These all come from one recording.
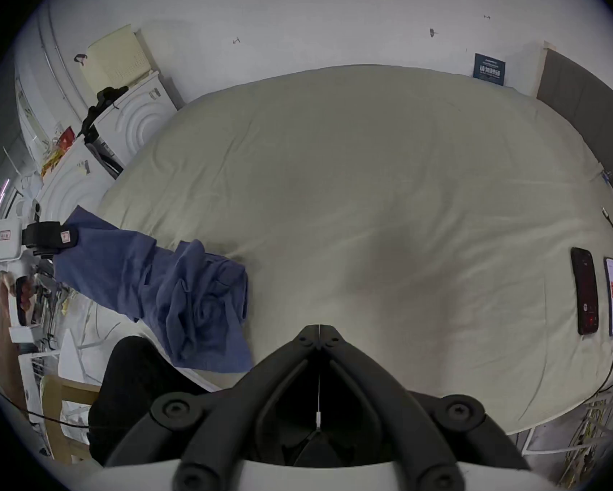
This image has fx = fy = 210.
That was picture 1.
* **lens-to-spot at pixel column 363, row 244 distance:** 25.3 cm
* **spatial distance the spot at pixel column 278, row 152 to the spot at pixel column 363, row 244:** 26.6 cm
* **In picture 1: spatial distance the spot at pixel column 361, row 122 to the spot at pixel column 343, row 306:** 38.4 cm
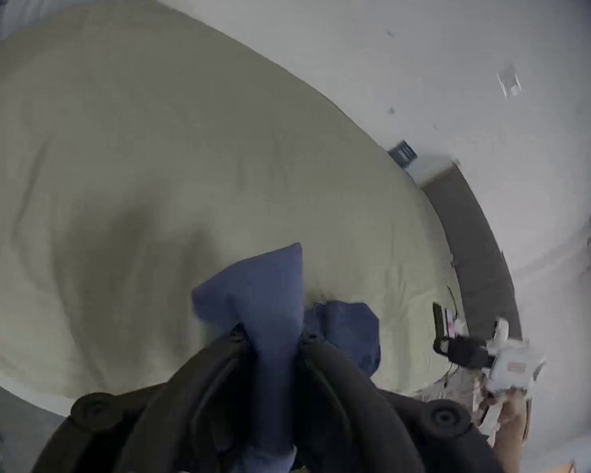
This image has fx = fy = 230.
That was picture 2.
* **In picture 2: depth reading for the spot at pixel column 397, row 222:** 75.5 cm
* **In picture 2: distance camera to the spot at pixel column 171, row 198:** 26.5 cm
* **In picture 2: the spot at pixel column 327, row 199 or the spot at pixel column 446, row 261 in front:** the spot at pixel column 327, row 199
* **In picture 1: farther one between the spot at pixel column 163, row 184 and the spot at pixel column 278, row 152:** the spot at pixel column 163, row 184
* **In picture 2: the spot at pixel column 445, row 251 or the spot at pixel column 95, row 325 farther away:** the spot at pixel column 445, row 251
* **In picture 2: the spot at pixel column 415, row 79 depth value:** 88.0 cm
